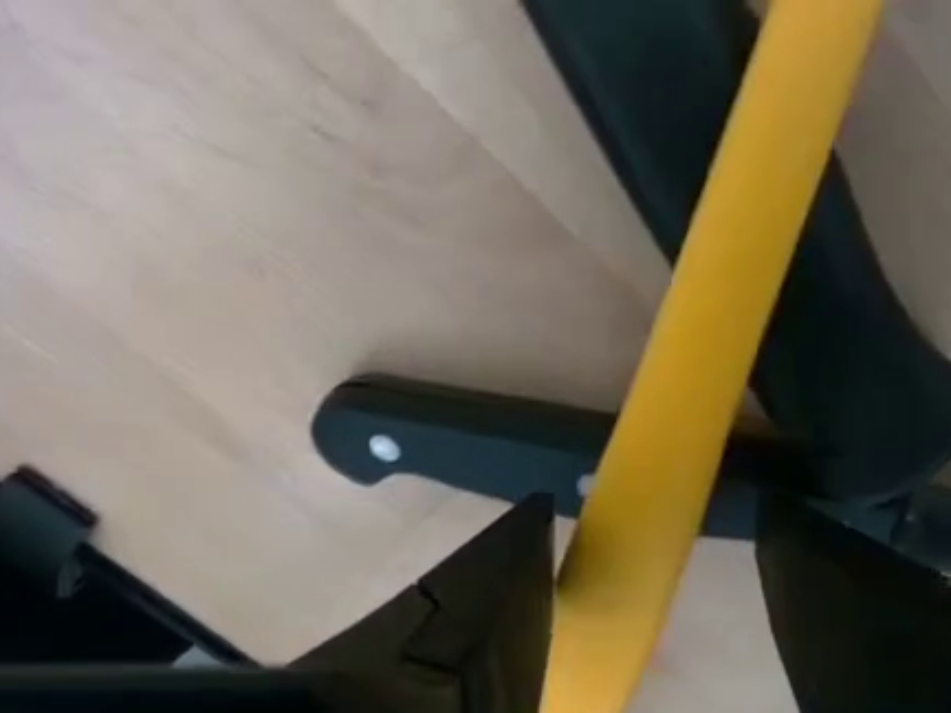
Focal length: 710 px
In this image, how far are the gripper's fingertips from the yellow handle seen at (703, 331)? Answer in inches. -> 1.6 inches
